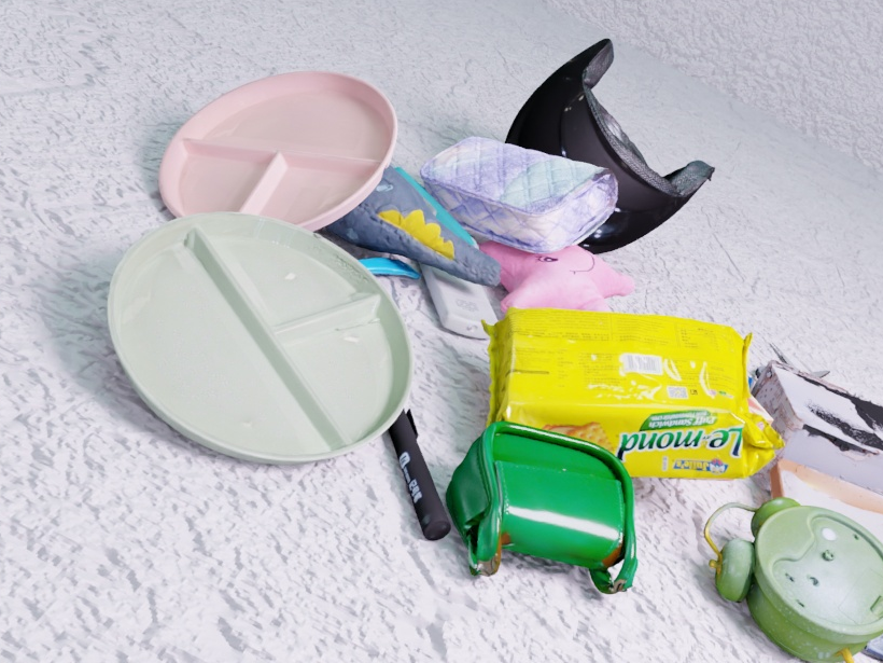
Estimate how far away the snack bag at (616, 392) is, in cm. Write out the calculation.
Edge pixels: (487, 421), (780, 438)
Physical size ≈ 24.7 cm
Apparent size = √((780 - 487)² + (438 - 421)²) = 293 px
Focal length ≈ 990 px
Depth = focal length · physical size / apparent size = 990 · 24.7 / 293 = 83.5 cm
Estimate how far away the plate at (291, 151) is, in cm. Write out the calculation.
Edge pixels: (164, 152), (394, 152)
Physical size ≈ 21.9 cm
Apparent size = 394 - 164 = 230 px
Depth = focal length · physical size / apparent size = 990 · 21.9 / 230 = 94.3 cm
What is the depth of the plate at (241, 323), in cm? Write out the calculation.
Edge pixels: (111, 338), (409, 338)
Physical size ≈ 22.2 cm
Apparent size = 409 - 111 = 298 px
Depth = focal length · physical size / apparent size = 990 · 22.2 / 298 = 73.8 cm
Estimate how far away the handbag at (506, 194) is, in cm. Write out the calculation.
Edge pixels: (419, 170), (609, 218)
Physical size ≈ 21.5 cm
Apparent size = √((609 - 419)² + (218 - 170)²) = 196 px
Depth = focal length · physical size / apparent size = 990 · 21.5 / 196 = 108.6 cm
